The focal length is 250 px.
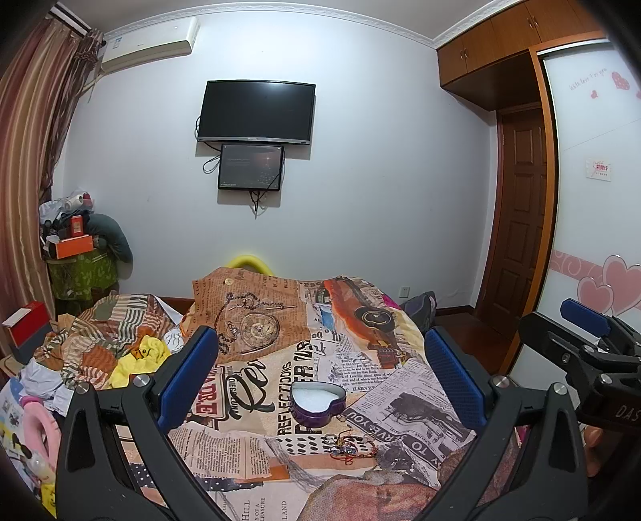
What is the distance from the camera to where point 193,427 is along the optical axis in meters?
0.278

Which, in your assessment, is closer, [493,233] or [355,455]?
[355,455]

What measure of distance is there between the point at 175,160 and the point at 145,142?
1.017 feet

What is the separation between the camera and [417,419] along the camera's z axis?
0.328 m

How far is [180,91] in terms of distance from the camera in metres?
1.206

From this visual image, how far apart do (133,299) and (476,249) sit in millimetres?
2636

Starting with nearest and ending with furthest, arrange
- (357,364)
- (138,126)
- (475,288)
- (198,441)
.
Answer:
(198,441), (357,364), (138,126), (475,288)

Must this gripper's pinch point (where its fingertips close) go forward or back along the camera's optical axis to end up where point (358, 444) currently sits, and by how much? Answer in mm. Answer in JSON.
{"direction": "forward", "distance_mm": 158}

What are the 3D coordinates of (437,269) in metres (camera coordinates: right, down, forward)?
(1.010, 0.102, 1.964)

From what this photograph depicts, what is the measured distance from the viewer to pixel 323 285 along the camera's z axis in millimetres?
1060

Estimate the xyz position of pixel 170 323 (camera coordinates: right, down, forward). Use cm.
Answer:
(-66.7, 28.8, 91.7)

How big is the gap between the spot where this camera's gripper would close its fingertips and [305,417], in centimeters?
29.1

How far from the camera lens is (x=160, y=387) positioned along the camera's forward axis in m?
0.061

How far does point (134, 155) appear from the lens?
48.85 inches

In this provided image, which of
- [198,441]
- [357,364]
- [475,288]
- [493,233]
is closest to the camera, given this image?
[198,441]

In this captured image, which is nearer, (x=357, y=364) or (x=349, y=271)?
(x=357, y=364)

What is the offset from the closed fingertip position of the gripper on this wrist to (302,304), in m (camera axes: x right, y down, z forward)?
(-0.064, 0.127, 0.716)

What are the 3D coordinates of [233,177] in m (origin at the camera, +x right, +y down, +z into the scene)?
(-0.536, -0.494, 1.391)

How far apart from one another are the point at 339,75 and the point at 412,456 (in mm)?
1963

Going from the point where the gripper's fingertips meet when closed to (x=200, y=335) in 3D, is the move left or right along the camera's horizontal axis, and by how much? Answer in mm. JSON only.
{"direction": "left", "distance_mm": 53}

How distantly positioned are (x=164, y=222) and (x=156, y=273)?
1.251 feet

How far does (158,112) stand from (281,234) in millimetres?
1285

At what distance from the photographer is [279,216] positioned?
1.587 meters

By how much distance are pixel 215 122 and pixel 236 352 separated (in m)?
1.354

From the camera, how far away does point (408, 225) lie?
1.792 metres

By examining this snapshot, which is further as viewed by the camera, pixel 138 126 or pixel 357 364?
pixel 138 126

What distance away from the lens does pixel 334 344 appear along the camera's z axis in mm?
636
